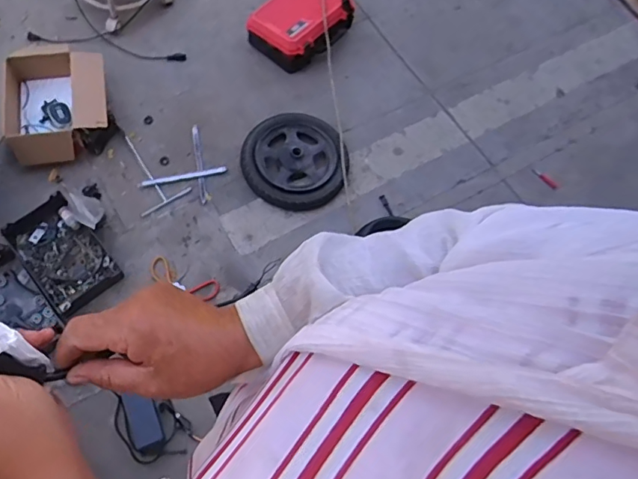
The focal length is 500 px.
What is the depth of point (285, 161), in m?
1.596
